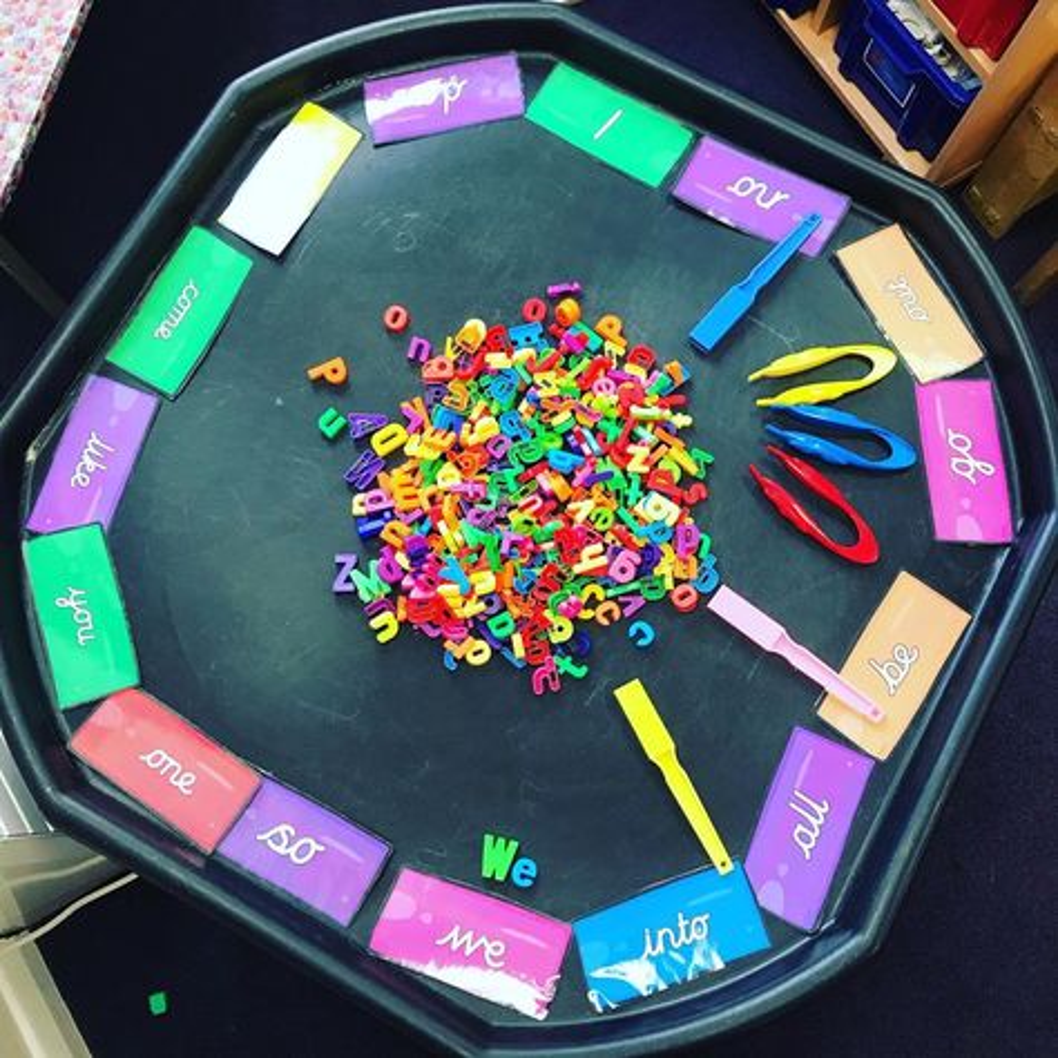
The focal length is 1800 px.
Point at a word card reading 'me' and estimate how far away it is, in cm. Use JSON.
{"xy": [472, 943], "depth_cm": 178.5}
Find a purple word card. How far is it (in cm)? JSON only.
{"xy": [804, 826], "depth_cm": 181.0}
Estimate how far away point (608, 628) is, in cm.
186.2
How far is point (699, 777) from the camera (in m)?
1.823
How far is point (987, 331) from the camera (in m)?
1.951
